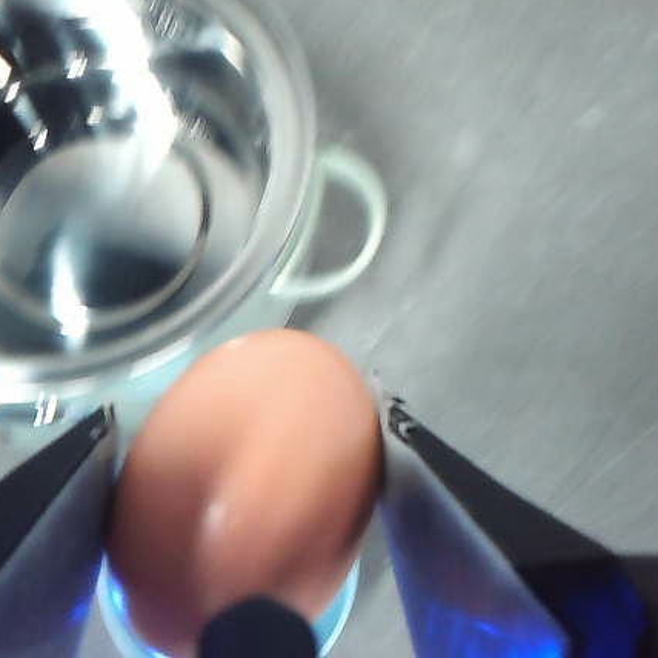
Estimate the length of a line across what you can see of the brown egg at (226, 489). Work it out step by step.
Real size ≈ 4.0 cm
Edge pixels: (129, 455), (360, 537)
Size in pixels = √((360 − 129)² + (537 − 455)²) = 245 px
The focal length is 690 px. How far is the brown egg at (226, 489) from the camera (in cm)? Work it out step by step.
Depth = focal length × real size ÷ size in pixels = 690 × 4.0 ÷ 245 = 11.3 cm
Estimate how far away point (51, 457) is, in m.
0.10
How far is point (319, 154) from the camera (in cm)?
30.4
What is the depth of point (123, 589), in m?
0.11
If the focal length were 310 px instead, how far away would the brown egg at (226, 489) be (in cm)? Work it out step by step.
Depth = focal length × real size ÷ size in pixels = 310 × 4.0 ÷ 245 = 5.1 cm
